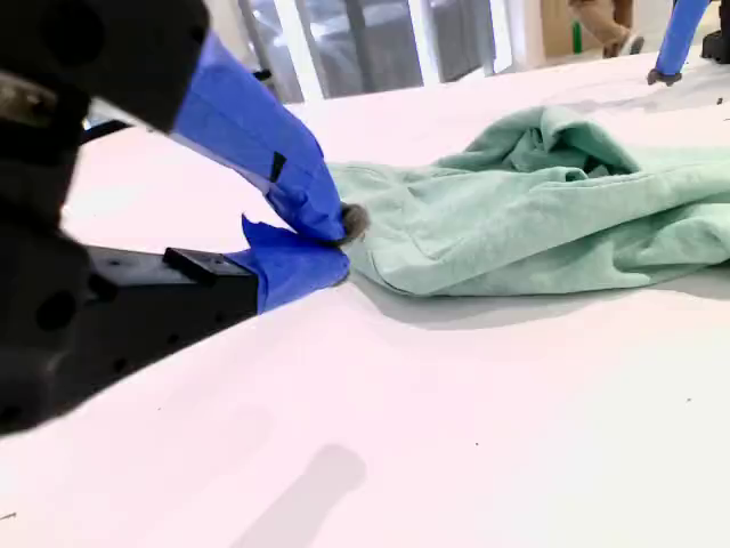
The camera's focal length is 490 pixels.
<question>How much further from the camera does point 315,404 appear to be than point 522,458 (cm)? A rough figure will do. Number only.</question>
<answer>3</answer>
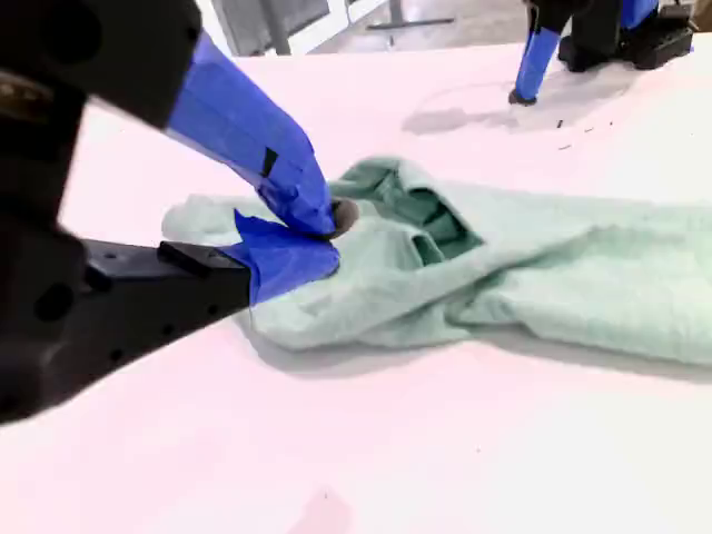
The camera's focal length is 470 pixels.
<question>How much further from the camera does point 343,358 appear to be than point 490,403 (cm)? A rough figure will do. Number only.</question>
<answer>3</answer>
